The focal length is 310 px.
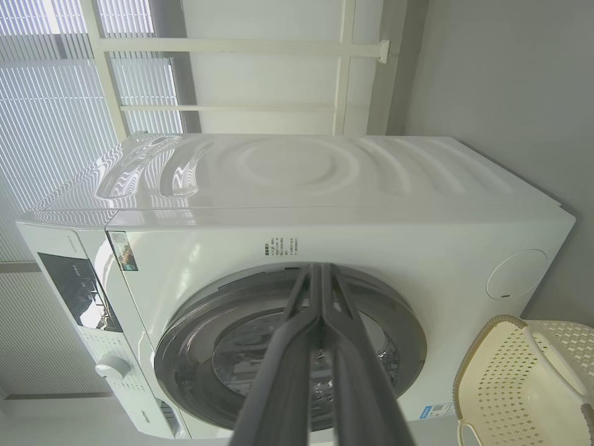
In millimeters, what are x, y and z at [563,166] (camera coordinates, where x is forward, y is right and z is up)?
(494, 455, 98)

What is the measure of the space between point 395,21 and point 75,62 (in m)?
1.272

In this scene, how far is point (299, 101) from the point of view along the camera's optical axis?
138.5cm

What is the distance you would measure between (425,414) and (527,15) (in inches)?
36.48

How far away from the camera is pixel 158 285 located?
45.9 cm

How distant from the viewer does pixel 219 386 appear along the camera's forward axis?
0.579 m

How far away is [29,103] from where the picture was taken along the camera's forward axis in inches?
53.15

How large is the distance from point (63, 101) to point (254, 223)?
1423 mm

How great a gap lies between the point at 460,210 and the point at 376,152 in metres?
0.283

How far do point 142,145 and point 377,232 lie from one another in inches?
22.23

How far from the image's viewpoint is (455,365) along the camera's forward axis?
24.55 inches

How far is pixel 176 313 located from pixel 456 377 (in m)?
0.539

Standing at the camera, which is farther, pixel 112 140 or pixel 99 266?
pixel 112 140

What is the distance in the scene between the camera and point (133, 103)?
136.2 cm

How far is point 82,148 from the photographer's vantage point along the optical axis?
1440 millimetres

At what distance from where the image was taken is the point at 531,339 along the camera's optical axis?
0.389 meters

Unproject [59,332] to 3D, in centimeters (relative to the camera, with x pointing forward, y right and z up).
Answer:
(173.1, -136.6, -63.1)

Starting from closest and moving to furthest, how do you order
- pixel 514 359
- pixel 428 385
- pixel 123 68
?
pixel 514 359 < pixel 428 385 < pixel 123 68

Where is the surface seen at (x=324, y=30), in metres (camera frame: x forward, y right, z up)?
(1.232, 0.107, 0.749)

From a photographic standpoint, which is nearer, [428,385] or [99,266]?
[99,266]

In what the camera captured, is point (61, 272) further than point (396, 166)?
No

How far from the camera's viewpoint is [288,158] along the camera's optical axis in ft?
2.135

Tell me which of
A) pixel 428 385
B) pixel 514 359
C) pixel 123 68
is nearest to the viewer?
pixel 514 359
